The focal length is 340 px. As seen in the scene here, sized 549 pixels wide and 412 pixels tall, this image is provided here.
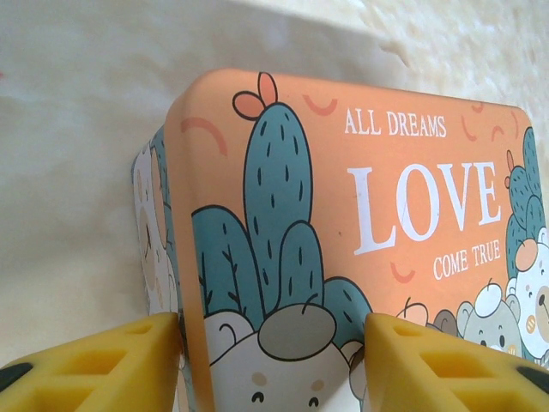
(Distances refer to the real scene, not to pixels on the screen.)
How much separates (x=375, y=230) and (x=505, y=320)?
0.085 meters

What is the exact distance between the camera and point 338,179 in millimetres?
91

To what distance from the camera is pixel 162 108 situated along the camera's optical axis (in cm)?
14.1

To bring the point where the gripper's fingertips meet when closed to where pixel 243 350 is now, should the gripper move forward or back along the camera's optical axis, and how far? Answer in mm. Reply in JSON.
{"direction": "back", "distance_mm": 20}

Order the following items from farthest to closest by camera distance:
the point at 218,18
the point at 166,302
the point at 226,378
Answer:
the point at 218,18 → the point at 166,302 → the point at 226,378

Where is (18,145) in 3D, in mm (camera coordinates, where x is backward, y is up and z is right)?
(-114, 22, -86)

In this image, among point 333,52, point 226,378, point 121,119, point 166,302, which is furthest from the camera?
point 333,52

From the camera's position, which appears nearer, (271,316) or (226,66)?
(271,316)

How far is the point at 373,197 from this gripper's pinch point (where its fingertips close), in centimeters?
4.8

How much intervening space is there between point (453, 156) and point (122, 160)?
12.4 centimetres

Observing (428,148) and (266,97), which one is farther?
(428,148)

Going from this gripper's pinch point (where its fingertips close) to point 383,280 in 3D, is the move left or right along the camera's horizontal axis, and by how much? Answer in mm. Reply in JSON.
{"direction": "right", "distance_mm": 33}

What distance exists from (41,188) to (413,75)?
23.2 centimetres

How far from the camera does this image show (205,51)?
153 millimetres

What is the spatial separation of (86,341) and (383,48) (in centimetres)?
22.9

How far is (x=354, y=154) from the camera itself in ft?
0.310

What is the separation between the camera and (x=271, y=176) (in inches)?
3.15

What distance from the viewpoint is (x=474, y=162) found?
0.129 m

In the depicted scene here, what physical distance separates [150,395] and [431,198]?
100mm

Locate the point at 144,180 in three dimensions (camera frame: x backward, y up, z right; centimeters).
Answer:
(-11.4, 1.0, -4.2)

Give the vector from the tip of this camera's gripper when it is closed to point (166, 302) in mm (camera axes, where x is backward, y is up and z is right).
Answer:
(-6, 6, -31)

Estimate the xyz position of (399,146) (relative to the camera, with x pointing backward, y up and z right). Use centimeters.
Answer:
(-10.5, 2.0, 4.1)

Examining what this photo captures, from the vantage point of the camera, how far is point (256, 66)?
16.7 cm

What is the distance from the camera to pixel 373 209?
0.097m

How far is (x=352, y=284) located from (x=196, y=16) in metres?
0.135

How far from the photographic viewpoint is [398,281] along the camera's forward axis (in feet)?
0.332

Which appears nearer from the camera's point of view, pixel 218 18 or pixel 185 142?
pixel 185 142
